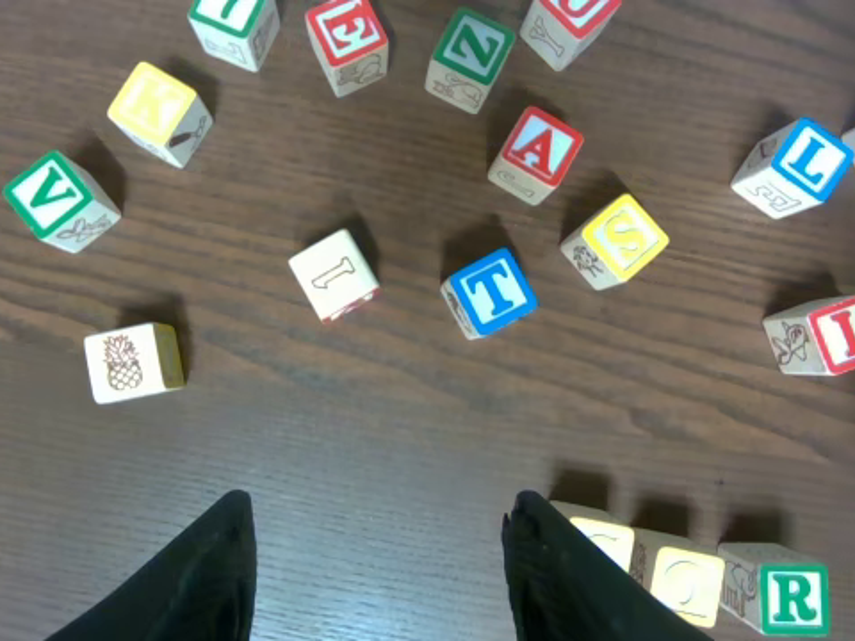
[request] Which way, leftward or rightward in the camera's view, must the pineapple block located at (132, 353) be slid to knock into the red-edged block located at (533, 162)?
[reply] rightward
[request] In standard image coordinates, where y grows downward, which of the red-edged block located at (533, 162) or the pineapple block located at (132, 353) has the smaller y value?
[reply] the red-edged block
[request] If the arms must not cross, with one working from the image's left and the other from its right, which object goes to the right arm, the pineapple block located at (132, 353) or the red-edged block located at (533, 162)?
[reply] the red-edged block
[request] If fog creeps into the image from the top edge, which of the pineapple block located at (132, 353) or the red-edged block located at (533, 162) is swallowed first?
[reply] the red-edged block
